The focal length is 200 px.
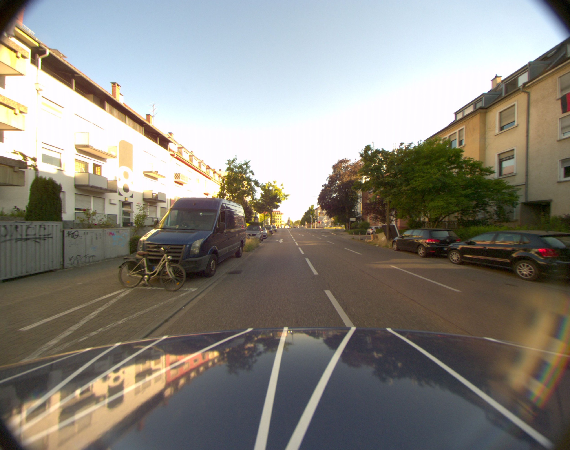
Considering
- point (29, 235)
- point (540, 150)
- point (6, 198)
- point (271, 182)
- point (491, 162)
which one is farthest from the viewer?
point (271, 182)

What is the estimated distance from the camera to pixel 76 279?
5992mm

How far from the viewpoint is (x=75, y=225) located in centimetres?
1120

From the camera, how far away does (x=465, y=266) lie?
8.43 m

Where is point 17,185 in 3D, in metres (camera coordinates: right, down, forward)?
(-13.05, -2.03, 9.71)

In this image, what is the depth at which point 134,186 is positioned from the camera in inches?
758

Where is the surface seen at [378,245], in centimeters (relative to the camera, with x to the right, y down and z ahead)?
(731, 140, 1580)

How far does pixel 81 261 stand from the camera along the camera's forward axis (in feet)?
23.0

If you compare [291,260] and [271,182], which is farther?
[271,182]

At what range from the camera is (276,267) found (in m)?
8.02

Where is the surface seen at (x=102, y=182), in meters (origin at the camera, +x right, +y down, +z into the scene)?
(-13.57, -3.30, 14.81)

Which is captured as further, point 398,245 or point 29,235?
point 398,245

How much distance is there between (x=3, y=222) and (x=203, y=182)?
27.2 metres

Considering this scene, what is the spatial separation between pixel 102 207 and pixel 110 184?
6.31ft

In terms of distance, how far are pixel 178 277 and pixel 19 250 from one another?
15.7 ft

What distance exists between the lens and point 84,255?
7154 mm

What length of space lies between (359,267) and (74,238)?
397 inches

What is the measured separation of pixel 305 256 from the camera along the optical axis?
1028cm

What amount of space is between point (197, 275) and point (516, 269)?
9478 mm

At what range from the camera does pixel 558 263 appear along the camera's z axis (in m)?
5.42

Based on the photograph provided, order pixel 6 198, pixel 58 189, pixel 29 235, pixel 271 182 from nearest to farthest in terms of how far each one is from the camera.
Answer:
pixel 29 235, pixel 58 189, pixel 6 198, pixel 271 182

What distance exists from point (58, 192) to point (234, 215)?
25.7 ft

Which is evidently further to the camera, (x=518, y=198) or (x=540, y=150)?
(x=518, y=198)
